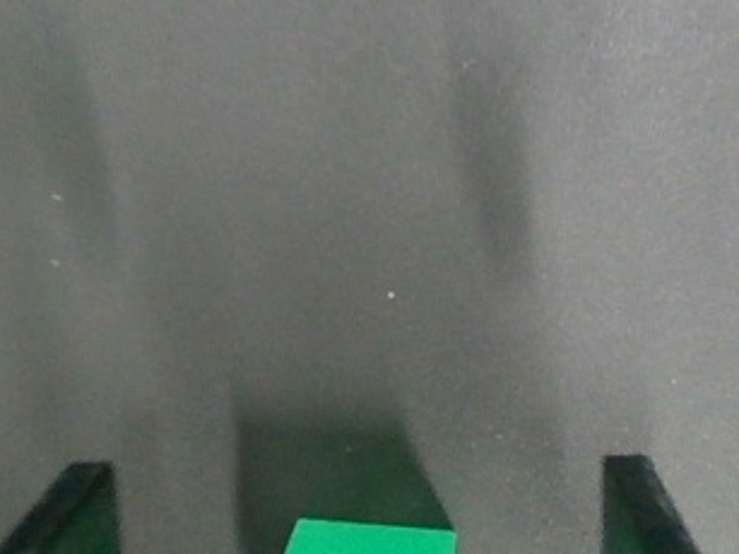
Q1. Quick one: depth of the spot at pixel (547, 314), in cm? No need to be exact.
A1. The spot at pixel (547, 314) sits about 20 centimetres away.

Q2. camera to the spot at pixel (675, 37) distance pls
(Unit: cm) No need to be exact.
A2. That's 18 centimetres.

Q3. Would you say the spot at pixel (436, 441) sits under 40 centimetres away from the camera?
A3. yes

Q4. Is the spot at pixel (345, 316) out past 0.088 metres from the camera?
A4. yes

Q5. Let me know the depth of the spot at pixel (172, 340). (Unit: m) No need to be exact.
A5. Approximately 0.21 metres.

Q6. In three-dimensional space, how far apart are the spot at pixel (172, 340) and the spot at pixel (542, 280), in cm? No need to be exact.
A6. It comes to 8 centimetres.

